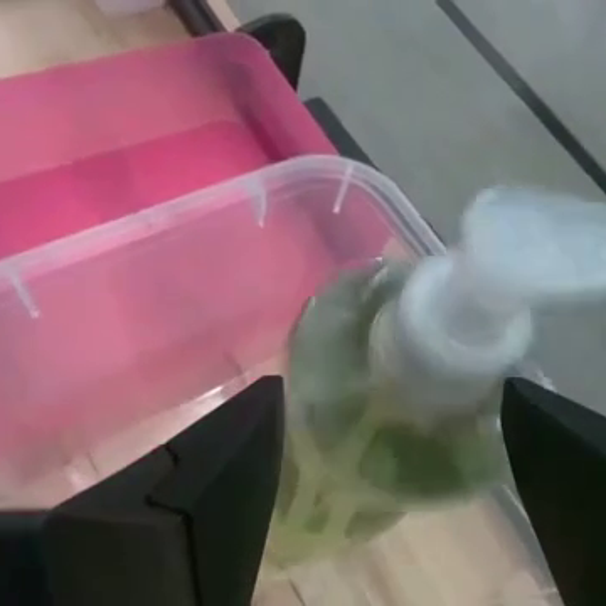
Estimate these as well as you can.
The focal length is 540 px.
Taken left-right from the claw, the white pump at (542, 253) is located 2.1 cm right.
